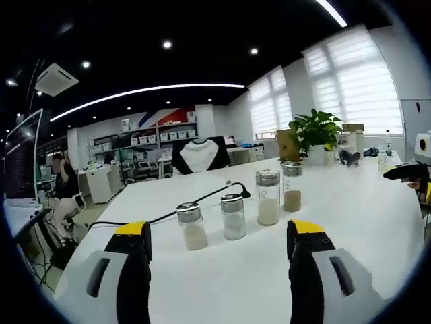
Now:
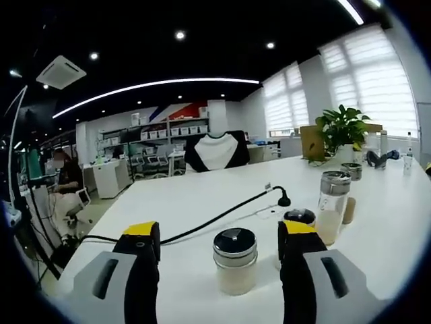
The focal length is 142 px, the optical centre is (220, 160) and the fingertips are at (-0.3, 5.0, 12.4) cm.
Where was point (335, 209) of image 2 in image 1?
[275, 198]
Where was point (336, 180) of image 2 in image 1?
[265, 175]
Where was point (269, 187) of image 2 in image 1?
[229, 183]
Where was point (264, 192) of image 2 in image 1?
[225, 187]
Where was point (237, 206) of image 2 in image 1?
[202, 198]
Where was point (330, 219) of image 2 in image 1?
[269, 206]
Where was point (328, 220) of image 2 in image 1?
[268, 207]
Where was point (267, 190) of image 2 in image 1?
[227, 185]
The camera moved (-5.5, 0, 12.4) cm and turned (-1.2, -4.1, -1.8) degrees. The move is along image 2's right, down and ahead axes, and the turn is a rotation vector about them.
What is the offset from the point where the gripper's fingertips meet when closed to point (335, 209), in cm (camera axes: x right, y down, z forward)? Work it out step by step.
Match in image 1: (275, 198)
Lens distortion: too large to triangulate
Estimated depth ≈ 15.1 cm
Right of the camera ≈ 17.3 cm
Down from the camera ≈ 7.3 cm
From the fingertips = (right, down, depth) - fingertips = (17.3, 7.3, 15.1) - (-0.3, 5.0, 12.4) = (17.6, 2.3, 2.7) cm
Would closing now pinch that exact spot? no
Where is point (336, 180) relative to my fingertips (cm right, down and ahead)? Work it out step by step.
Match in image 1: (265, 175)
Lens distortion: too large to triangulate
Estimated depth ≈ 15.1 cm
Right of the camera ≈ 16.6 cm
Down from the camera ≈ 2.8 cm
From the fingertips = (right, down, depth) - fingertips = (16.6, 2.8, 15.1) - (-0.3, 5.0, 12.4) = (16.9, -2.2, 2.7) cm
Would closing now pinch that exact spot? no
